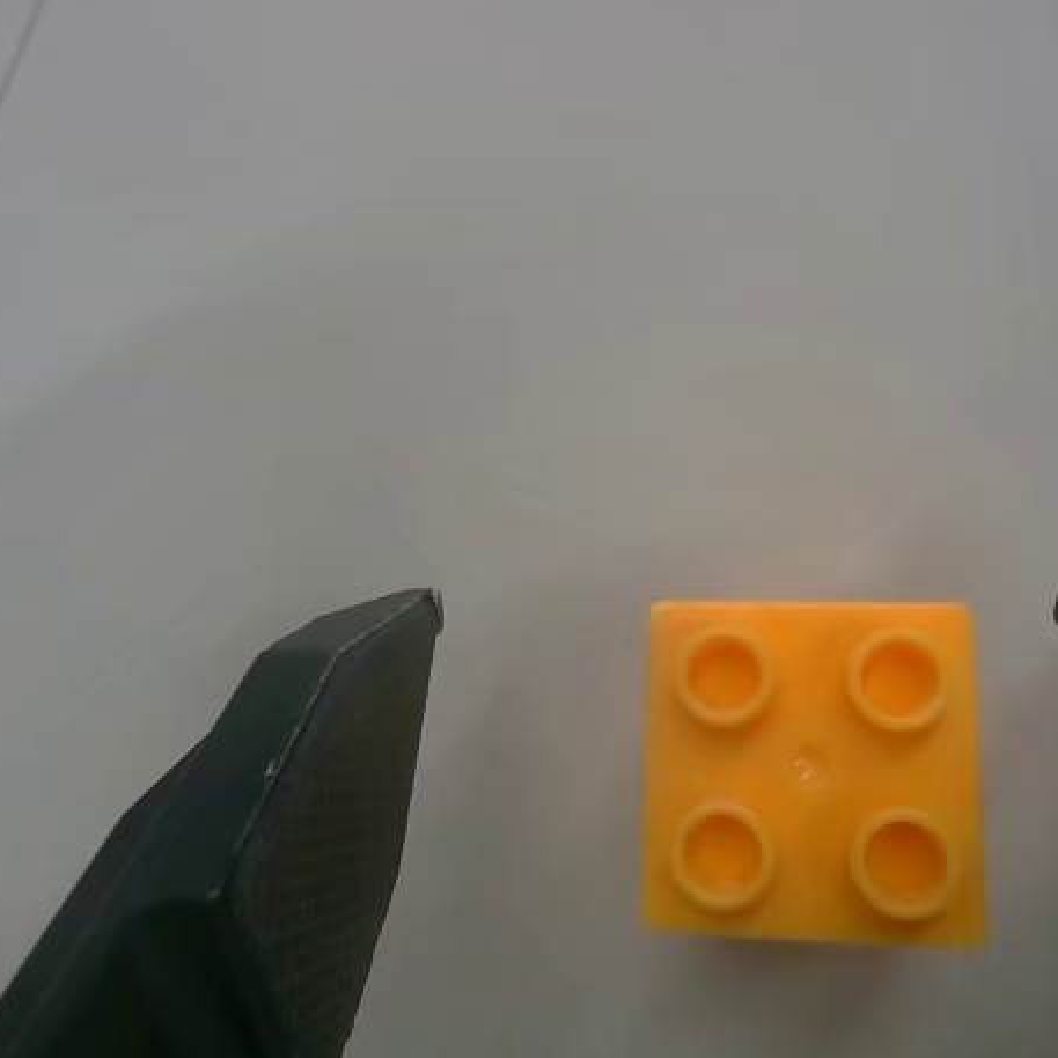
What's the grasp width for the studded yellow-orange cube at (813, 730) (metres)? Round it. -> I'd estimate 0.03 metres.
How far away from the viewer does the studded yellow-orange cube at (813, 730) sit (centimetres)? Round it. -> The depth is 9 centimetres.
